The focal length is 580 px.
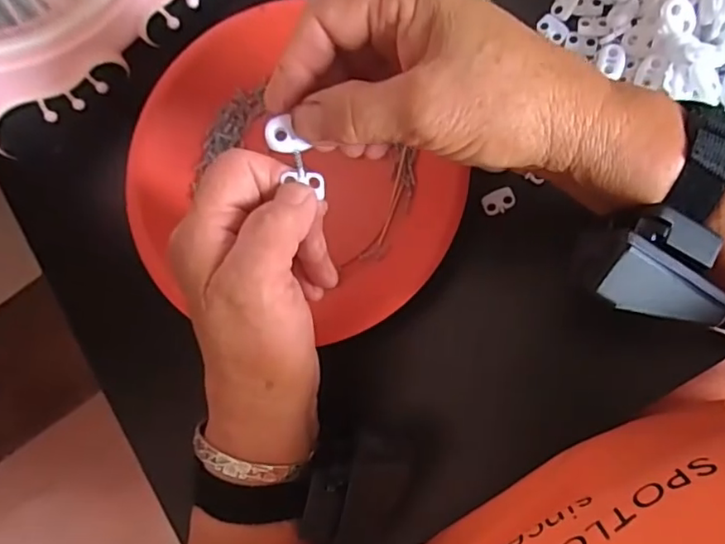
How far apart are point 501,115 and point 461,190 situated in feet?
0.326

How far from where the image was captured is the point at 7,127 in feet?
1.287

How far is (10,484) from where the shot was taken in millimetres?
1343

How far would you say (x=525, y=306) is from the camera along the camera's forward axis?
14.62 inches

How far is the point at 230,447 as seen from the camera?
0.822 ft

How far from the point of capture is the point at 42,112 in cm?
39.2

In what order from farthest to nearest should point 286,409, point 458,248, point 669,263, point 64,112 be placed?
point 64,112
point 458,248
point 286,409
point 669,263

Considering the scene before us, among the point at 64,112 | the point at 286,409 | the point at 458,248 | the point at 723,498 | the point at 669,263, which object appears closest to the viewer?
the point at 723,498

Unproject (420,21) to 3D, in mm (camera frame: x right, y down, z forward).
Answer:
(24, -90, 225)

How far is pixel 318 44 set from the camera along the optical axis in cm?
24.3

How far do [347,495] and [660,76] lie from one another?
0.893 ft

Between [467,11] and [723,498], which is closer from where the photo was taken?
[723,498]

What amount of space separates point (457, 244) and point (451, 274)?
1.9 centimetres

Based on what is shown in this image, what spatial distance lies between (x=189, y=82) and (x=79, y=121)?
0.255ft

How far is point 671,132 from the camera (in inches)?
8.49

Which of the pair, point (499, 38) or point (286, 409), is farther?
point (286, 409)

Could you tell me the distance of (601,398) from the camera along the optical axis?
37.5 centimetres

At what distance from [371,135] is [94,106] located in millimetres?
241

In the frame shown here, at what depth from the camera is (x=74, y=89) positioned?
1.286 ft

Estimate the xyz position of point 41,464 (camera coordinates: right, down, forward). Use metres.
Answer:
(-0.681, 0.429, 1.348)

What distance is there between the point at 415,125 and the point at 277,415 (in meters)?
0.129

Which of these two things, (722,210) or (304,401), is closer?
(722,210)

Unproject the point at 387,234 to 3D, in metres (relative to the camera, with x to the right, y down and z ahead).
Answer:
(0.017, -0.020, 0.348)
